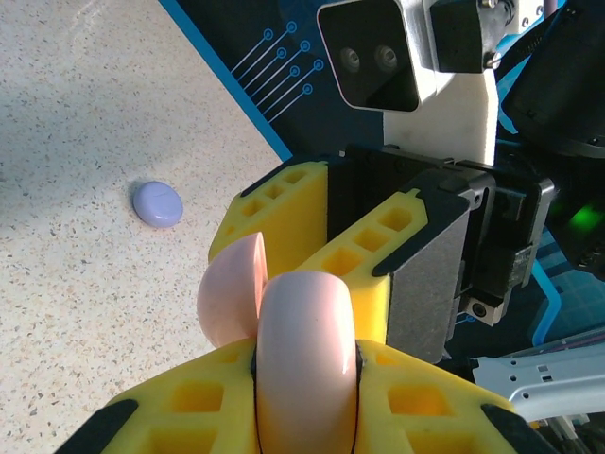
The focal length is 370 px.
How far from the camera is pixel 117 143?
378mm

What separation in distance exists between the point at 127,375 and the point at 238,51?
1.825 ft

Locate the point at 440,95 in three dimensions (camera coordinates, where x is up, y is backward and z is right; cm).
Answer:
(5.1, -14.3, 5.4)

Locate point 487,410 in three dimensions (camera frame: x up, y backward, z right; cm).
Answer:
(-3.1, -6.1, 3.1)

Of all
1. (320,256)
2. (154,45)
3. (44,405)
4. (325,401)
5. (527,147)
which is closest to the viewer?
(325,401)

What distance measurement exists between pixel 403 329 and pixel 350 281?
2.4 cm

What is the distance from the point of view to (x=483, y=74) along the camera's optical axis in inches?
5.04

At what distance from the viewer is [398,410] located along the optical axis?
6.9cm

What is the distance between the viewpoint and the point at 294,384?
0.211 feet

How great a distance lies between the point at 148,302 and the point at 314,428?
293 mm

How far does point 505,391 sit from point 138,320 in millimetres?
357

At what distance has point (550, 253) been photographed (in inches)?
24.47

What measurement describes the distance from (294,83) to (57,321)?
0.52 meters

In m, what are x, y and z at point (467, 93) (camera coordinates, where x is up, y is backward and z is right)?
(0.049, -0.135, 0.061)

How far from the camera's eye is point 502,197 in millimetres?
128

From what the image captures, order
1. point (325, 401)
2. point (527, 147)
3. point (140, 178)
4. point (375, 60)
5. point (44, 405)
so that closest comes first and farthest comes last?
1. point (325, 401)
2. point (375, 60)
3. point (527, 147)
4. point (44, 405)
5. point (140, 178)

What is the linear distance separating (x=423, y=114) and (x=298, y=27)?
20.71 inches

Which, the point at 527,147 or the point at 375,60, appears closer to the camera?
the point at 375,60

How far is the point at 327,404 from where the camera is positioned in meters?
0.06

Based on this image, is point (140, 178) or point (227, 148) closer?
point (140, 178)

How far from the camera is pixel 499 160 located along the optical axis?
17.6cm

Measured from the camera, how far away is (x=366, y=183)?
6.51 inches

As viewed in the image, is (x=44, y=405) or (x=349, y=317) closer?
(x=349, y=317)
